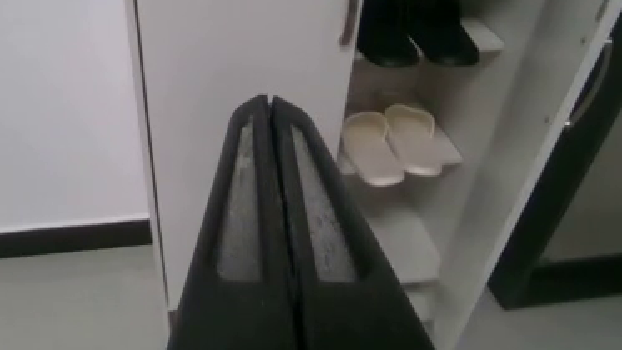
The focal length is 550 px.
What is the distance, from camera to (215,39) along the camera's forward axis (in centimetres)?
54.8

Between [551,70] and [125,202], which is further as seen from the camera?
[125,202]

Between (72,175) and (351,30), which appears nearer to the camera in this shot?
(351,30)

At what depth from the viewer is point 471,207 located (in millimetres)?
882

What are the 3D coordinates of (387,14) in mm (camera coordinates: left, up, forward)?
(-101, 218, 753)

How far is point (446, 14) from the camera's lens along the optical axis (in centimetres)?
76.4

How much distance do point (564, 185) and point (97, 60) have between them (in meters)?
0.739

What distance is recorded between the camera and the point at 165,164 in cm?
63.6

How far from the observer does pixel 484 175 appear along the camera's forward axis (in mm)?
836

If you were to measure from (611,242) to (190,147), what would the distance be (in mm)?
771

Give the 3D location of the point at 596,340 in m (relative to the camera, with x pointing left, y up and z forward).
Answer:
(-0.512, -0.300, 1.113)

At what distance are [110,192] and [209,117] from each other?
0.478 m

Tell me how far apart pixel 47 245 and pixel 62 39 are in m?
0.450

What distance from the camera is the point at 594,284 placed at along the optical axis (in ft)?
3.728

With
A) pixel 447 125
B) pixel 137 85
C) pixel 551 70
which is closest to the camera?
pixel 137 85

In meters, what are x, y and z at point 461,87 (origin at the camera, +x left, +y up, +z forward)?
(-0.221, 0.134, 0.864)

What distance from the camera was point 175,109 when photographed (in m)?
0.589

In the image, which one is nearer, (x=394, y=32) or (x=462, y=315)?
(x=394, y=32)

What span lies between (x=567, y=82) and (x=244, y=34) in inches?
14.43

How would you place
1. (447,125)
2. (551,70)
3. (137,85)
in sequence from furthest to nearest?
(447,125)
(551,70)
(137,85)

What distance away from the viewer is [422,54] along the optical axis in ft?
2.347

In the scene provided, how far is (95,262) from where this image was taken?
3.437ft

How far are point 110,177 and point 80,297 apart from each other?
0.774 ft
